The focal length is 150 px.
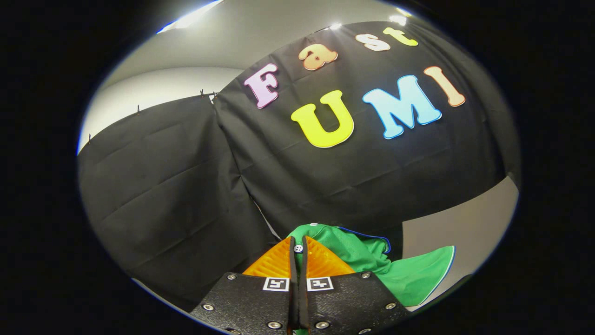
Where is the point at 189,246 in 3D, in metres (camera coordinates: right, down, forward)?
(-0.612, 0.455, 0.566)

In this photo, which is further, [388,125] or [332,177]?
[332,177]

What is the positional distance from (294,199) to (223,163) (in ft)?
1.722

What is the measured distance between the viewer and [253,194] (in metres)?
0.935

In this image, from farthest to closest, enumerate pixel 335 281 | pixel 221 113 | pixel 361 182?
pixel 221 113, pixel 361 182, pixel 335 281

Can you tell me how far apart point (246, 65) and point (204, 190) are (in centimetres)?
222.4

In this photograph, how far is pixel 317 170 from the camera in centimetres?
86.4

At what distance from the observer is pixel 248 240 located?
81.8cm

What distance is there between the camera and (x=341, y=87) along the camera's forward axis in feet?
2.284

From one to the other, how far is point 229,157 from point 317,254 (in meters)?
0.979

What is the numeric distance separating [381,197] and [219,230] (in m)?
0.948

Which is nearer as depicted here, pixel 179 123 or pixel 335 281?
pixel 335 281

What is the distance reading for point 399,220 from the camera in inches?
28.84

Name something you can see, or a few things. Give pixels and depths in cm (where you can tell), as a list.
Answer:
- green garment [367, 258]
- black cloth wall [186, 186]: 66.5 cm

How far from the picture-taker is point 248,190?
0.937 m

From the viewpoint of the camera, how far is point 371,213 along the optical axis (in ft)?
2.605

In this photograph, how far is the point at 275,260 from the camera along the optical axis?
0.309 feet

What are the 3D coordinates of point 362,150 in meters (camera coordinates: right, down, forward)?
(0.321, -0.144, 0.759)
